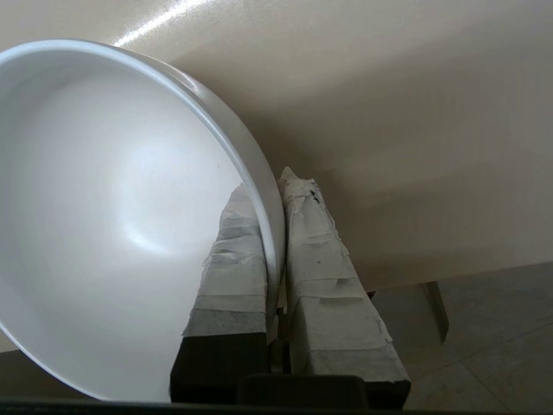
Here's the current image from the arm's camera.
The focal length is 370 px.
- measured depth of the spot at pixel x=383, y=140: 149 millimeters
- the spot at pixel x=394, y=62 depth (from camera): 136 millimeters
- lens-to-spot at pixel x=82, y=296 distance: 168 millimeters
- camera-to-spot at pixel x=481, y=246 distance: 161 millimeters
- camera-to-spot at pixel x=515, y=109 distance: 135 millimeters
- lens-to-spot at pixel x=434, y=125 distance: 143 millimeters
